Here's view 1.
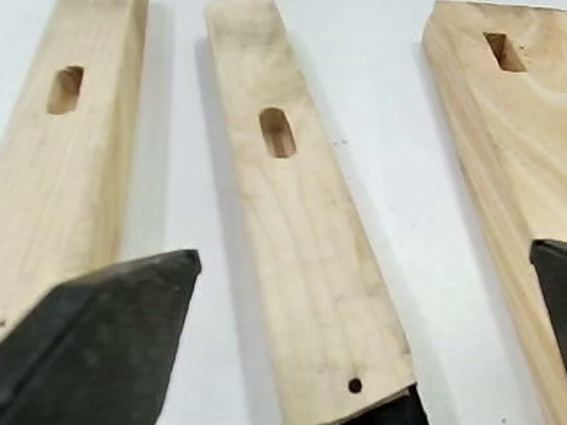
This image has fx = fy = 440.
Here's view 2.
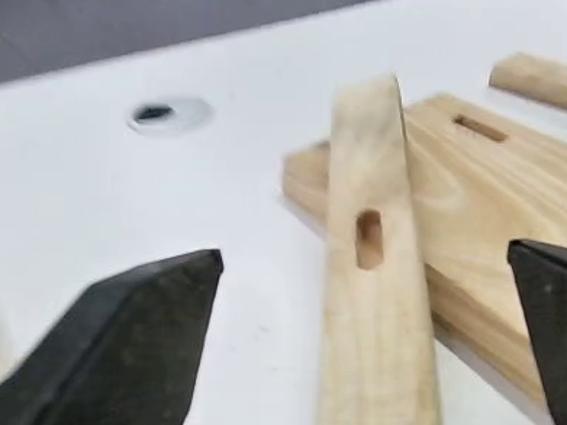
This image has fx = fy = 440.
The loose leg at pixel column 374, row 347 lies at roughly 14.9 centimeters from the camera.
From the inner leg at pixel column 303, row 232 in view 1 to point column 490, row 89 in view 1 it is 12.6 centimeters.
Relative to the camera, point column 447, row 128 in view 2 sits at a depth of 28.1 centimeters.
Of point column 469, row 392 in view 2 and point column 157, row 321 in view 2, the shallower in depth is point column 157, row 321 in view 2.
